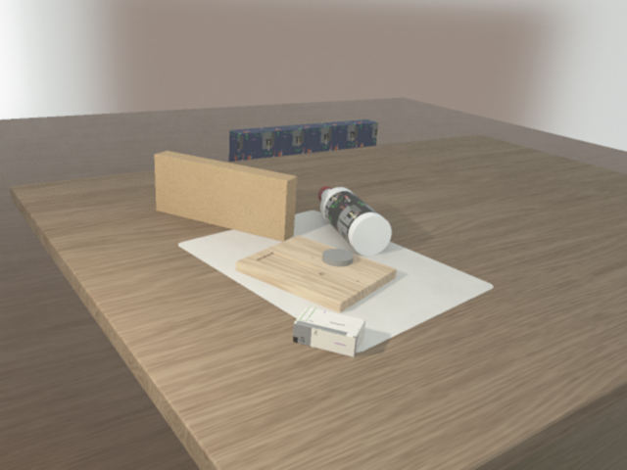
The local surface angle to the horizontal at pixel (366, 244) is 90 deg.
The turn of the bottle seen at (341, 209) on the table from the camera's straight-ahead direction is 20 deg.
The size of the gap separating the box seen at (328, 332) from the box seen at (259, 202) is 25.1 centimetres.
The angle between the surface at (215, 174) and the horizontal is 90 deg.
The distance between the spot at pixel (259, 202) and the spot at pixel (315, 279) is 20.0 centimetres.
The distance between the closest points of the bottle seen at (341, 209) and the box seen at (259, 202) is 5.8 centimetres.
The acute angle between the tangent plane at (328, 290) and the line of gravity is 90 deg.
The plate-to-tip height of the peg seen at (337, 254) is 0.8 centimetres.
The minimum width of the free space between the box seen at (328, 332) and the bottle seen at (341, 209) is 21.5 centimetres.
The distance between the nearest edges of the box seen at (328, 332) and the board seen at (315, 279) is 4.5 centimetres.
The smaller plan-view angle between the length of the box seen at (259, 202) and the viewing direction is 66 deg.
